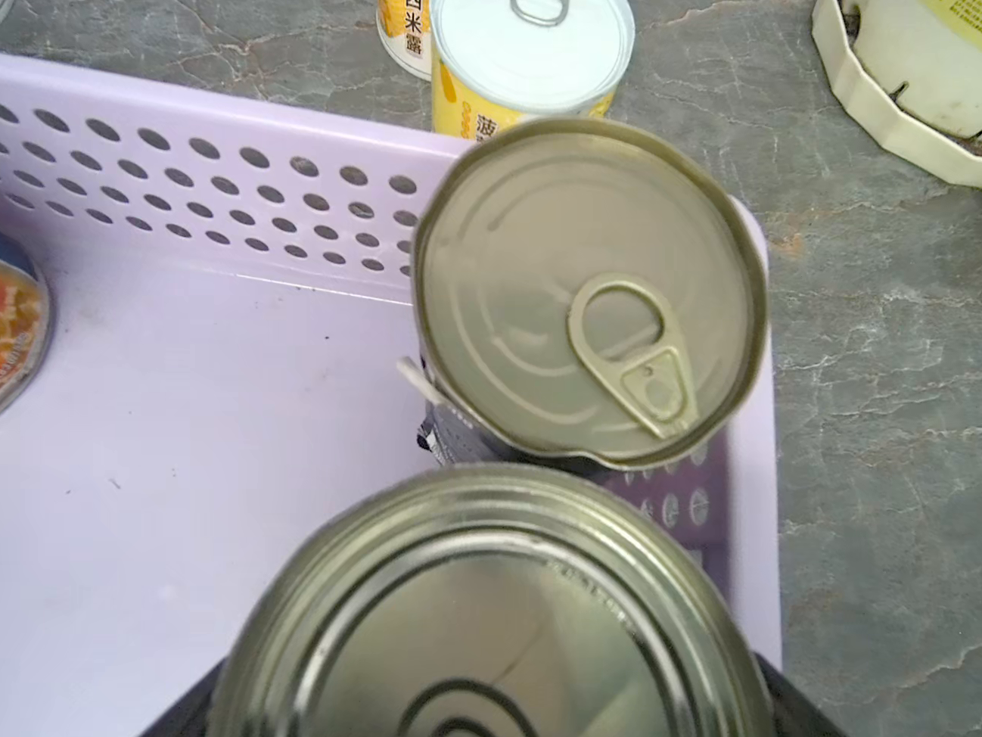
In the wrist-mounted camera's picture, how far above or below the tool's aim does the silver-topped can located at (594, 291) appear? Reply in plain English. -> Nudge it 6.0 centimetres up.
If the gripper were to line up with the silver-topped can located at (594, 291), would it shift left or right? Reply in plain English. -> Right, I think.
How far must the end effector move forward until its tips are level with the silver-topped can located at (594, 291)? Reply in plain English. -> Looks like 3.8 centimetres.
